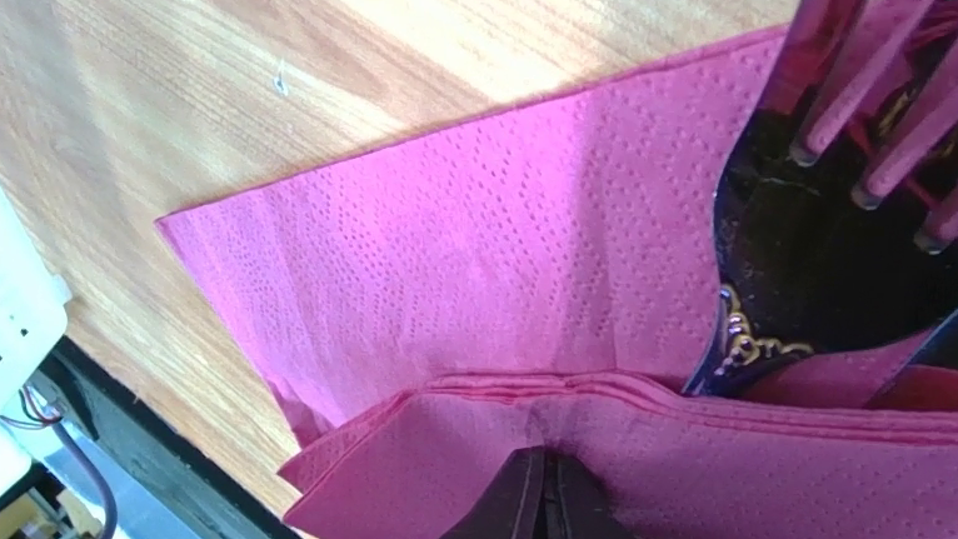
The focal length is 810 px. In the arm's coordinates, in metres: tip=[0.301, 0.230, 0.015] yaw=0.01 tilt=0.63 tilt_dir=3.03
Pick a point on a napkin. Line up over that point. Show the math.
Napkin: pixel (515, 283)
Where the gripper would land: (550, 466)
Offset right in the image ≈ -0.006 m
Offset up in the image ≈ 0.042 m
Image right, in the arm's axes = (cos(yaw), sin(yaw)) = (cos(0.01), sin(0.01)) = (1.000, 0.010)
Image up, in the arm's axes = (-sin(yaw), cos(yaw)) = (-0.010, 1.000)
Move = offset right × image right + offset up × image up = -0.006 × (1.000, 0.010) + 0.042 × (-0.010, 1.000) = (-0.006, 0.042) m
New position = tip + move = (0.301, 0.230) + (-0.006, 0.042) = (0.295, 0.272) m
Length of the move = √((-0.006)² + 0.042²) = 0.042 m
Lined up to begin with (within 0.02 m)? 0.042 ≥ 0.02, so no
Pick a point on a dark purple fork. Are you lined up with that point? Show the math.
Dark purple fork: pixel (872, 133)
Where the gripper would land: (550, 466)
Offset right in the image ≈ 0.039 m
Offset up in the image ≈ 0.082 m
Image right, in the arm's axes = (cos(yaw), sin(yaw)) = (cos(0.01), sin(0.01)) = (1.000, 0.010)
Image up, in the arm's axes = (-sin(yaw), cos(yaw)) = (-0.010, 1.000)
Move = offset right × image right + offset up × image up = 0.039 × (1.000, 0.010) + 0.082 × (-0.010, 1.000) = (0.038, 0.082) m
New position = tip + move = (0.301, 0.230) + (0.038, 0.082) = (0.339, 0.312) m
Length of the move = √(0.038² + 0.082²) = 0.090 m
Lined up (within 0.02 m)? 0.090 ≥ 0.02, so no
